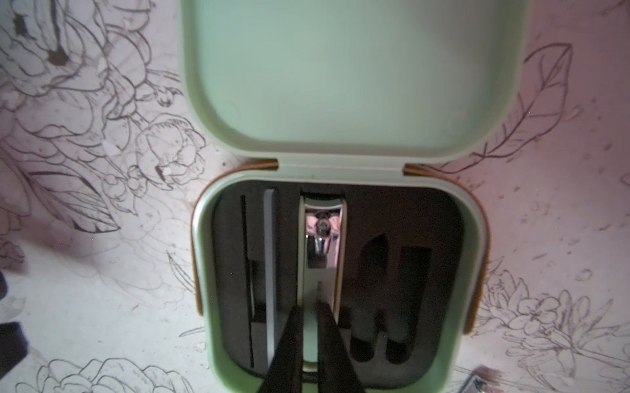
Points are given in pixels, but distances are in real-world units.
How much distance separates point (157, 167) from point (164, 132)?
0.015 meters

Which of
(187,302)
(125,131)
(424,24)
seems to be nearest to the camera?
(424,24)

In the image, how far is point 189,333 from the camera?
120 millimetres

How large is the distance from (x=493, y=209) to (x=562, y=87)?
4.8cm

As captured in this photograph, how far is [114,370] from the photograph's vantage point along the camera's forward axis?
0.425ft

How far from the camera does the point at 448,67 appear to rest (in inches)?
3.00

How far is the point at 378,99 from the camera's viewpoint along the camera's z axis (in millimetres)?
78

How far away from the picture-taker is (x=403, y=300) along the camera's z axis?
0.096 meters

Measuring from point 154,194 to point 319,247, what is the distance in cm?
7.9

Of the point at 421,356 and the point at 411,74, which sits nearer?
the point at 411,74

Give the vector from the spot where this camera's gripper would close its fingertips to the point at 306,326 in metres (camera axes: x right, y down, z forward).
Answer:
(-0.002, 0.005, 0.002)

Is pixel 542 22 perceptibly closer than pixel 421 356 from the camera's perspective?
Yes

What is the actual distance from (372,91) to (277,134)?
3.6 cm

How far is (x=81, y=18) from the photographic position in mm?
84

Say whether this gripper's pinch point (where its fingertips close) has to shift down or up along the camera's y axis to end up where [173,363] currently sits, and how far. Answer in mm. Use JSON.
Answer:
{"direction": "down", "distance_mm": 41}

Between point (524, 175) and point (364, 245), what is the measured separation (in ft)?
0.235

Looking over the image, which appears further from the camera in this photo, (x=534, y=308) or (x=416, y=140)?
(x=534, y=308)

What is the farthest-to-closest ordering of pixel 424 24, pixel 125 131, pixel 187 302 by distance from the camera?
pixel 187 302, pixel 125 131, pixel 424 24

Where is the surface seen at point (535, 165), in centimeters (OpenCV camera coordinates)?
(9.2, -1.0, 9.0)

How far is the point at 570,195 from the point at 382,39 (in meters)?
0.100

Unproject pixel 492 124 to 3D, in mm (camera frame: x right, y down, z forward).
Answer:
(65, -22, 78)

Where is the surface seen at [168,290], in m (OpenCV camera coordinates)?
(-0.073, 0.047, 0.114)

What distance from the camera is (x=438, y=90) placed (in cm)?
7.7

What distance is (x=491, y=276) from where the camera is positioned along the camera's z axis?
0.104 metres

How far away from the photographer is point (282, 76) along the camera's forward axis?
77 mm

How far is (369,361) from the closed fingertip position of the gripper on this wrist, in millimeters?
36

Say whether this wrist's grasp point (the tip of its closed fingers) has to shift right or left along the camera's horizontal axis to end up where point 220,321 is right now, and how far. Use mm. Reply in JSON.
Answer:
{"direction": "left", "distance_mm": 41}
